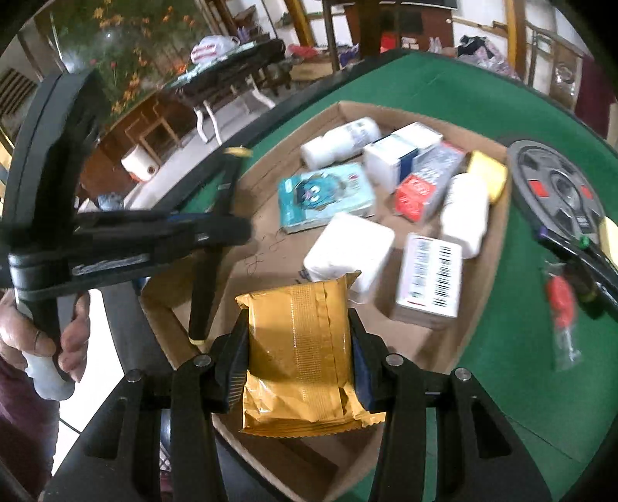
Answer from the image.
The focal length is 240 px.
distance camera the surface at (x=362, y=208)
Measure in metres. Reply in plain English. From where the picture was taken, the surface at (x=362, y=208) is about 0.173 metres away.
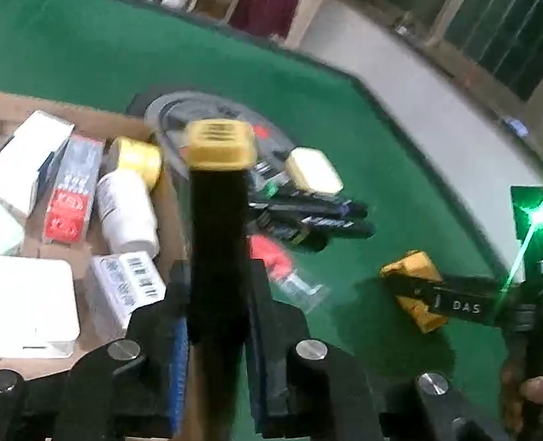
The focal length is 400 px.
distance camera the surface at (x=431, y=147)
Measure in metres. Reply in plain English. From where the picture was taken, the surface at (x=431, y=147) is about 1.475 metres away.
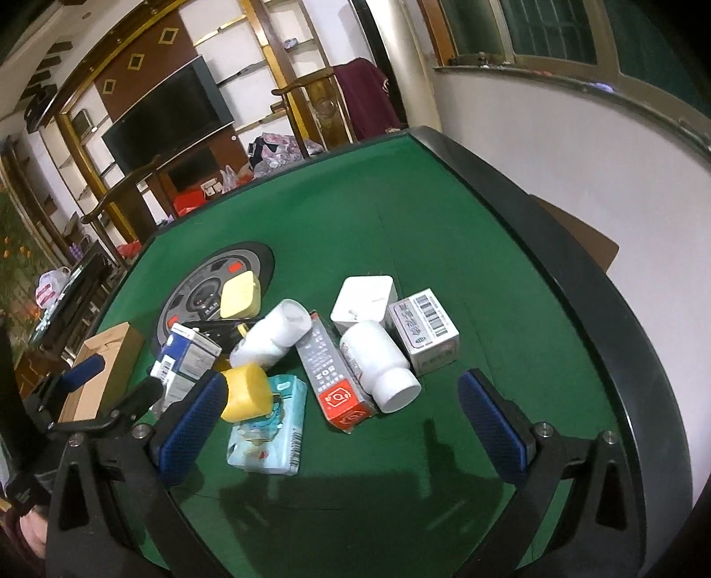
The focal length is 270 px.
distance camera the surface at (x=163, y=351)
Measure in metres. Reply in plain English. From where the picture was taken, the surface at (x=163, y=351) is about 0.187 metres away.
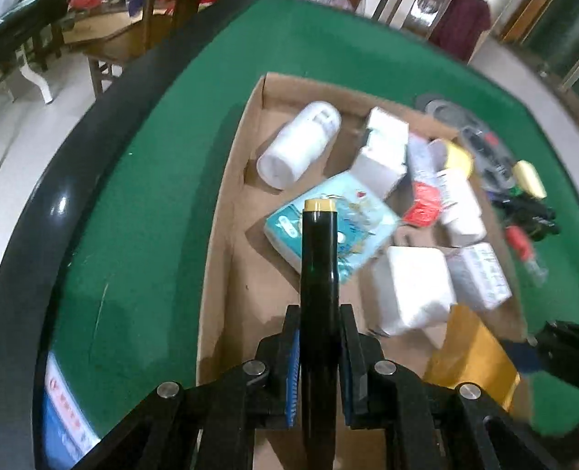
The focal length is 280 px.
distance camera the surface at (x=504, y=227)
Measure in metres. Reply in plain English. From where the picture was taken, the surface at (x=504, y=227) is about 0.240 metres away.
